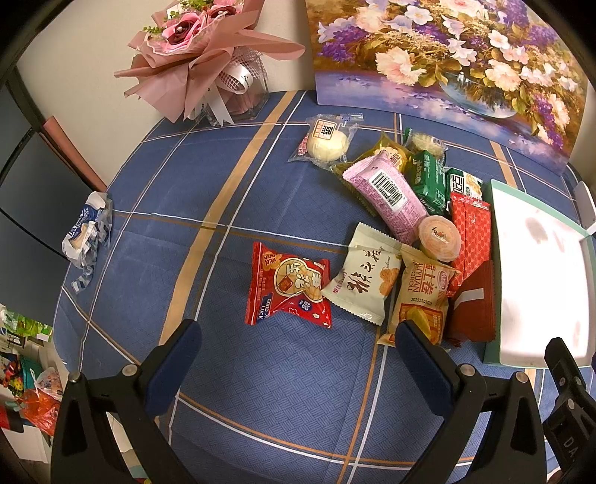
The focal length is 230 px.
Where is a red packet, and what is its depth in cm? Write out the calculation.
Position in the image: (286, 283)
Edge pixels: (251, 283), (323, 286)
Size in the image = sqrt((323 - 251)**2 + (286 - 283)**2) = 72 px
True size ~ 6.1 cm
Depth = focal length * true size / size in the image = 230 * 6.1 / 72 = 19.5 cm
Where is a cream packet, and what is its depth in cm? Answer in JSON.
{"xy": [363, 285], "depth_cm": 19.9}
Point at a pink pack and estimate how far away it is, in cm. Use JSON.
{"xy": [375, 177], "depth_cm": 19.8}
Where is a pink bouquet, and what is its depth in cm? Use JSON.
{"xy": [199, 69], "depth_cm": 24.3}
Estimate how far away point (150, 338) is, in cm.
23.0
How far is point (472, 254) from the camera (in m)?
0.19
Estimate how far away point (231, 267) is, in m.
0.25
